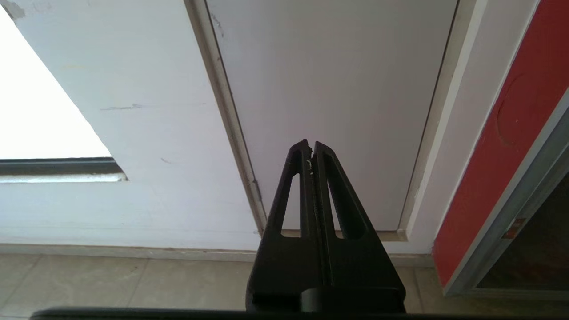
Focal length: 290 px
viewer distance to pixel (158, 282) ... 1.26m.
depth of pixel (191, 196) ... 1.01m.
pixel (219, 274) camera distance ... 1.24m.
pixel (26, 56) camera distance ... 0.76m.
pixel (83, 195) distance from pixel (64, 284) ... 0.54m.
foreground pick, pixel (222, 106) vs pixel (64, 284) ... Pixel (222, 106).
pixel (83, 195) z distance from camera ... 1.08m.
